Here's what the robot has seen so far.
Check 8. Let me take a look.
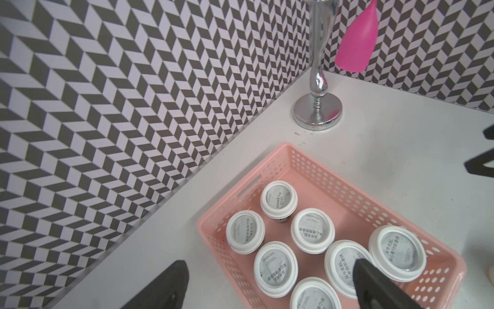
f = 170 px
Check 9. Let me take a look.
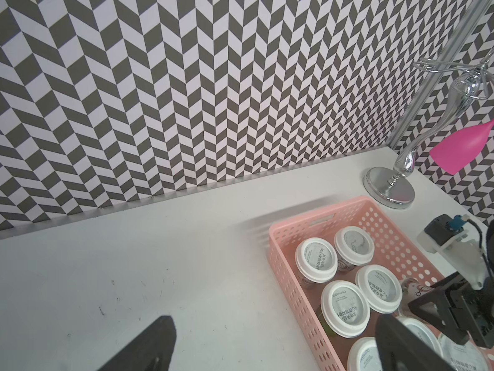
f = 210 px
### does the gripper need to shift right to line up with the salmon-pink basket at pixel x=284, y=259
yes

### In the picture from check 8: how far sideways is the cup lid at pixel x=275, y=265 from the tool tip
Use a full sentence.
The left/right displacement of the cup lid at pixel x=275, y=265 relative to the tool tip is 2.2 centimeters right.

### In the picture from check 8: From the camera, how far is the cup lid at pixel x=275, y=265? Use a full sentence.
The depth of the cup lid at pixel x=275, y=265 is 27.8 centimeters.

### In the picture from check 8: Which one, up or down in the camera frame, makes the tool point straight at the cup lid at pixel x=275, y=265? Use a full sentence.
Seen from the hand camera, aiming at the cup lid at pixel x=275, y=265 calls for a shift down.

